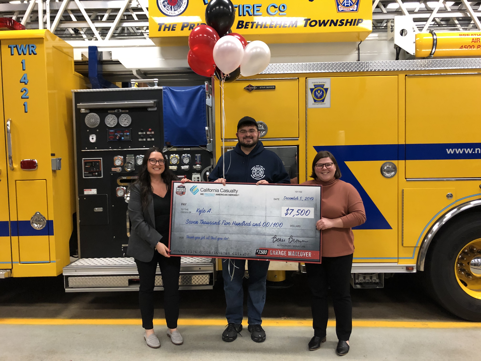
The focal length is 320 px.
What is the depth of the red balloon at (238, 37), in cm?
303.7
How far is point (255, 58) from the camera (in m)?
2.900
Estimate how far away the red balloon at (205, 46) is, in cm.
299.8
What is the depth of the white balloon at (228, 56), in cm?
278.1
